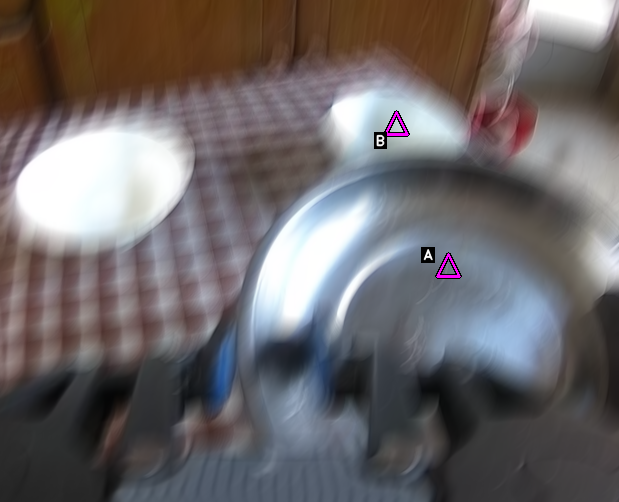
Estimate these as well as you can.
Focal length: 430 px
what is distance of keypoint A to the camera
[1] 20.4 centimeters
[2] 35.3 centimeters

[1]

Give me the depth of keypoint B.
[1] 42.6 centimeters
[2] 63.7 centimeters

[1]

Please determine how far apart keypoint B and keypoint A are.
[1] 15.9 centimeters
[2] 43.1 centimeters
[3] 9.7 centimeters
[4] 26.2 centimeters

[4]

